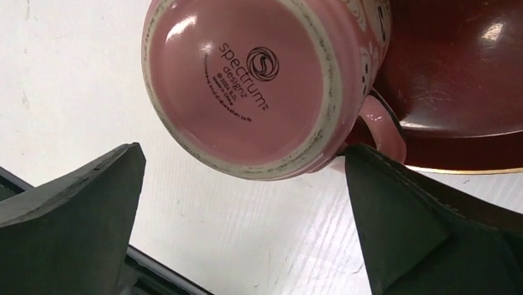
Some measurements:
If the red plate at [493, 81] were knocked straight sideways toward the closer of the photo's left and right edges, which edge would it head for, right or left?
right
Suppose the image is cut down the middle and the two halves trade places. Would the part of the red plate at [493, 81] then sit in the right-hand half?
no
